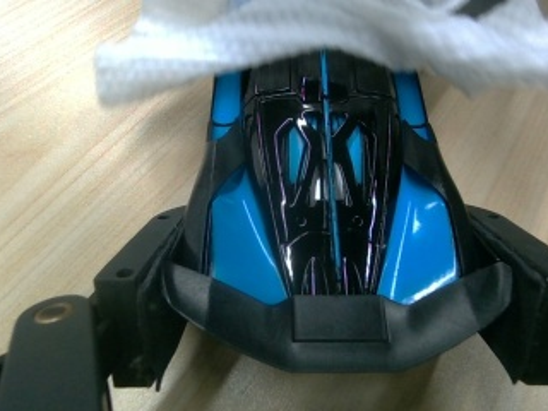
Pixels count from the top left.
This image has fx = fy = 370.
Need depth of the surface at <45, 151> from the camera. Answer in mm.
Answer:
Maybe 132 millimetres.
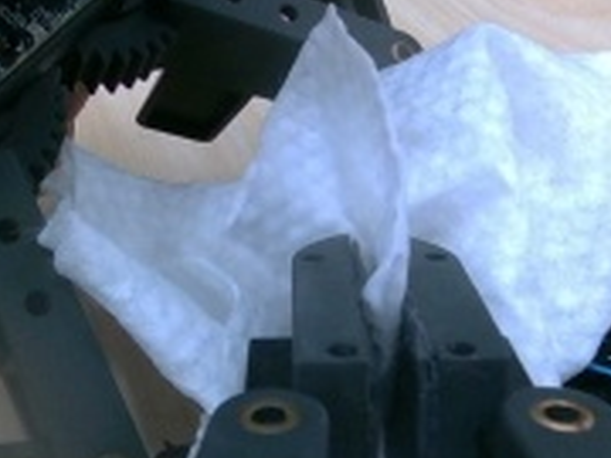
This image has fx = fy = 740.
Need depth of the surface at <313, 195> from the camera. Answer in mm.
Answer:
Maybe 100 millimetres.
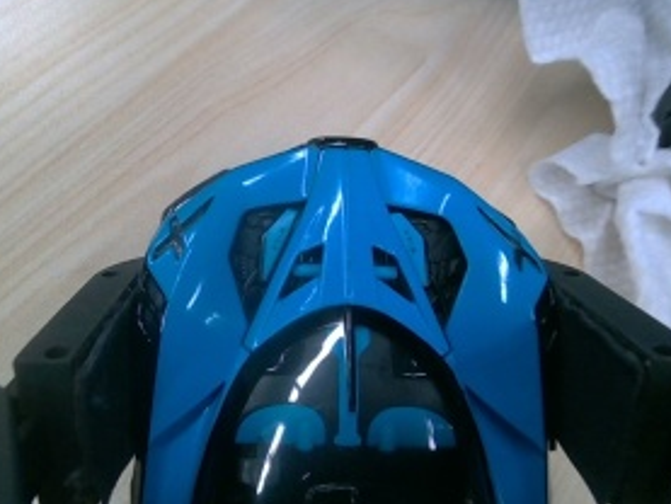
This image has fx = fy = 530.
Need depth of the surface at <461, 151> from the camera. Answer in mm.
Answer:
Maybe 166 millimetres.
